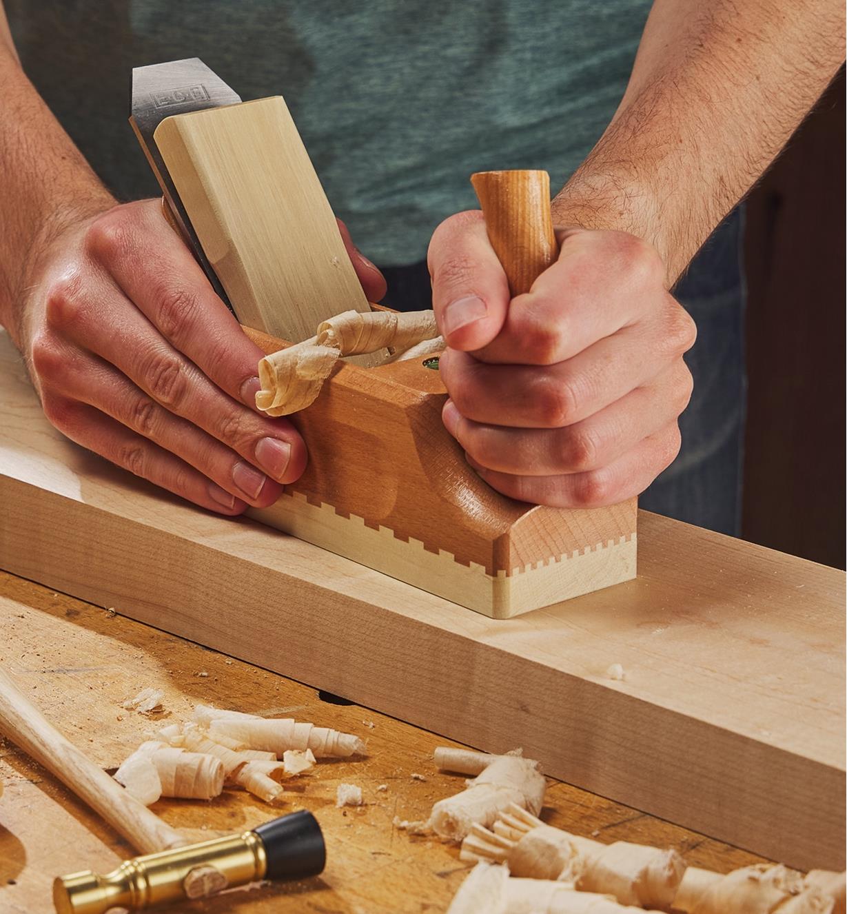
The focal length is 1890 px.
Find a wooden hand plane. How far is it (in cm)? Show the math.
Pixel: (359, 406)
Opposite edges: (158, 67), (533, 607)
Size in pixels = sqrt((533 - 158)**2 + (607 - 67)**2) = 657 px
Actual size ~ 21.5 cm
Depth = focal length * actual size / size in pixels = 1890 * 21.5 / 657 = 61.8 cm
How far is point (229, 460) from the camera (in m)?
0.643
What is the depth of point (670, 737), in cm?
53.8
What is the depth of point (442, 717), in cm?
58.0
